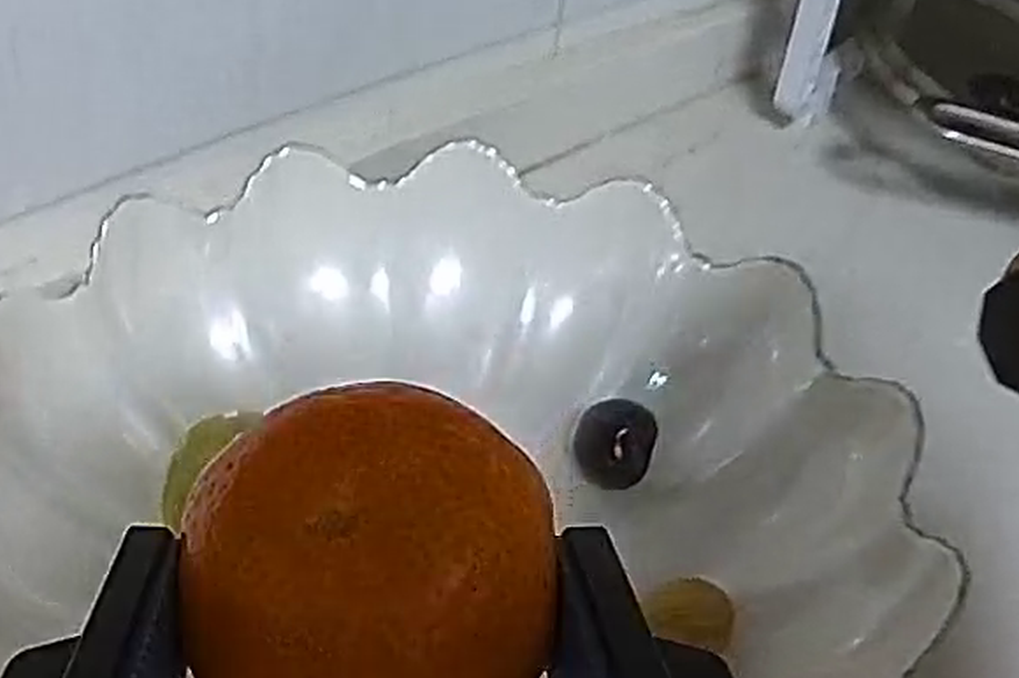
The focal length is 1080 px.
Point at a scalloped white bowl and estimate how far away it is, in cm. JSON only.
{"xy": [487, 294], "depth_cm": 37.7}
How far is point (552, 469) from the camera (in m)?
0.349
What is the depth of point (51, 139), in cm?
35.0
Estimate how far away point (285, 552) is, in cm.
10.5
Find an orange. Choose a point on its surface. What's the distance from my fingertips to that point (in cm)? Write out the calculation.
Where the fingertips would meet: at (362, 559), depth ~ 13.1 cm
Orange: at (371, 540), depth ~ 10.5 cm
Ahead = object depth - fingertip depth = 10.5 - 13.1 = -2.6 cm
Right of the fingertips ~ 0.1 cm
Down from the fingertips ~ -0.9 cm
Distance = sqrt(ahead**2 + right**2 + down**2) = sqrt((-2.6)**2 + 0.1**2 + (-0.9)**2) = 2.8 cm
